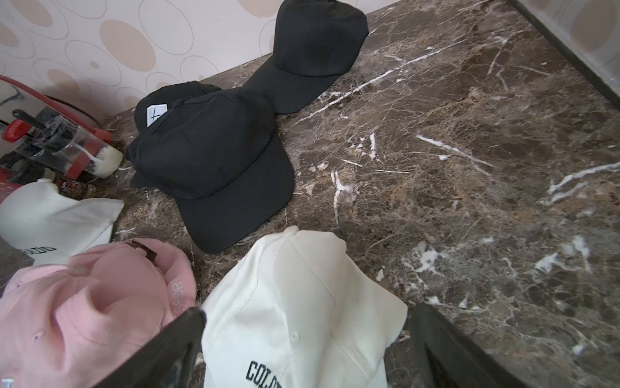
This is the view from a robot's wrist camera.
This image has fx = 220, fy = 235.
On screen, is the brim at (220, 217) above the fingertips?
yes
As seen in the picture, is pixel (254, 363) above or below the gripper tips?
below
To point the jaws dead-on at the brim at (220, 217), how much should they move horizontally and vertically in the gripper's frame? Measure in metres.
left: 0.120 m, down: 0.068 m
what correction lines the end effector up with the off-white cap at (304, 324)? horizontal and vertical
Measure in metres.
left: 0.004 m, down: 0.058 m
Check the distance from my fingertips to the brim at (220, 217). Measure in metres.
about 0.228 m
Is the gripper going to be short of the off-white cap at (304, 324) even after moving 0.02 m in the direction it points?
yes
